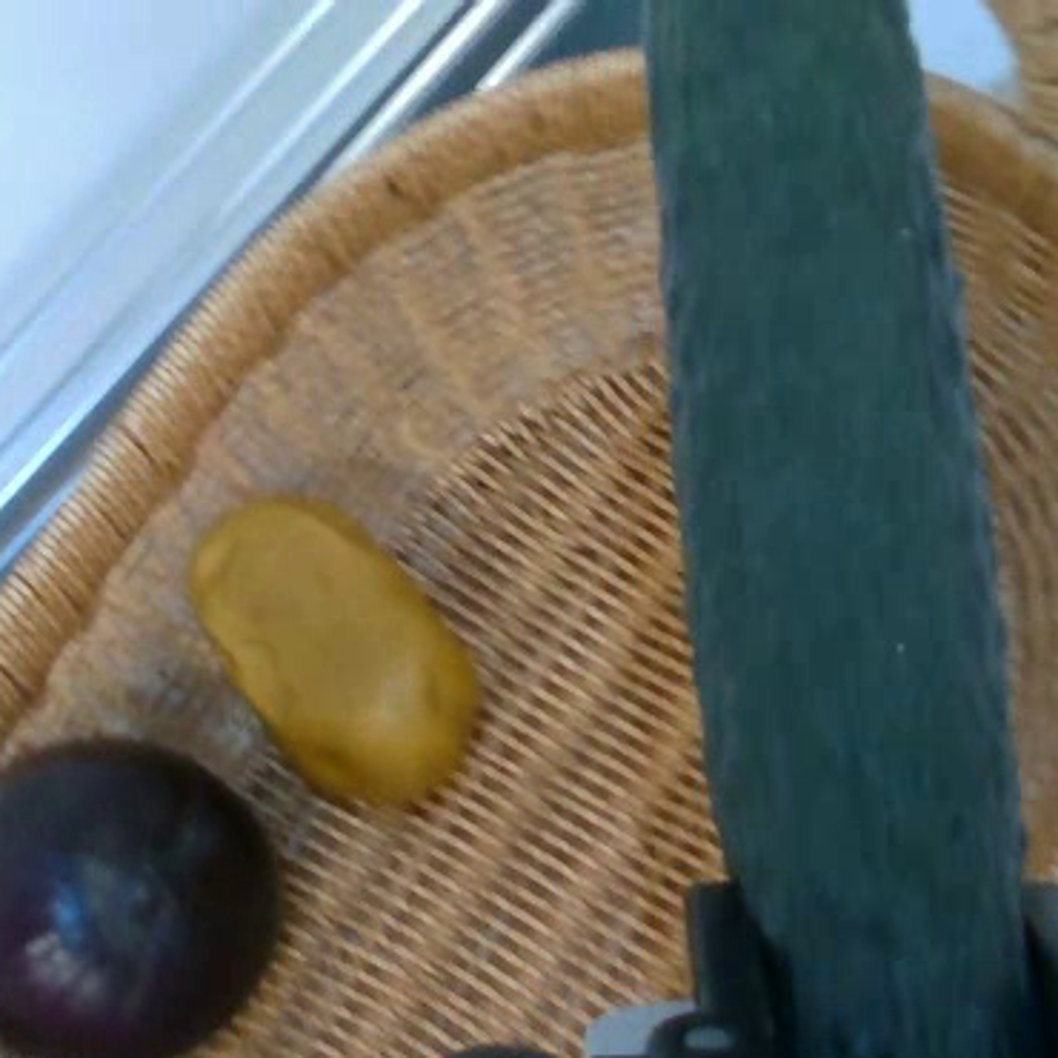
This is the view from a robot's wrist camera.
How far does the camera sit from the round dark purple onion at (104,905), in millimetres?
Approximately 391 millimeters.
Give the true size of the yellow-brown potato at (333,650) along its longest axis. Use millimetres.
Approximately 88 millimeters.
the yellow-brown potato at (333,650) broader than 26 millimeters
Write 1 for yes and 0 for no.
1
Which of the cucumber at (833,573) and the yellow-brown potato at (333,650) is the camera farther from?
The yellow-brown potato.
